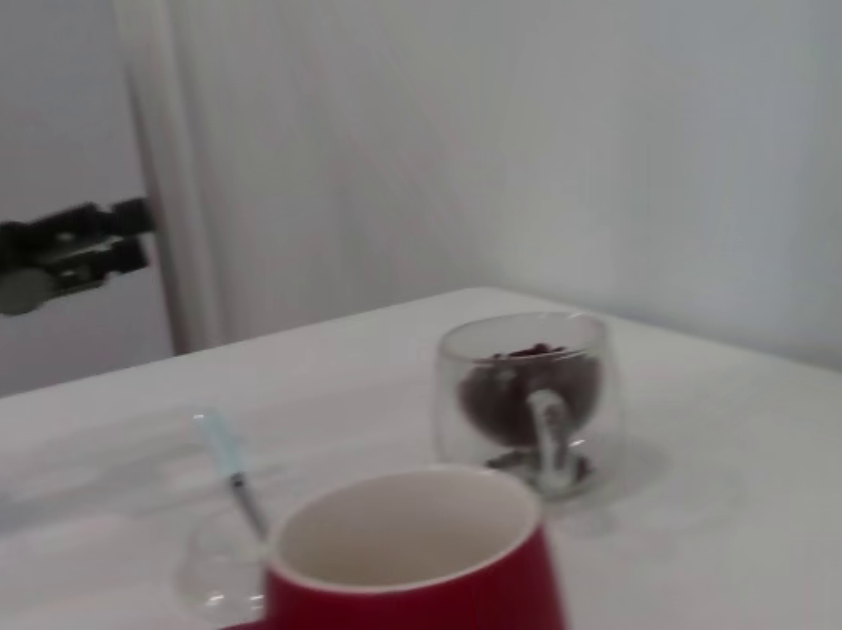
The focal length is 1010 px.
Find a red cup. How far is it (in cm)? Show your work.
Pixel: (439, 547)
Endpoints: (269, 548), (547, 548)
Span in pixels = 547 - 269 = 278 px
True span: about 8.0 cm
Depth = focal length * true span / span in pixels = 1010 * 8.0 / 278 = 29.1 cm
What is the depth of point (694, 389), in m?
0.648
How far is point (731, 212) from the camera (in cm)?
72.9
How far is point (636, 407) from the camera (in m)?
0.626
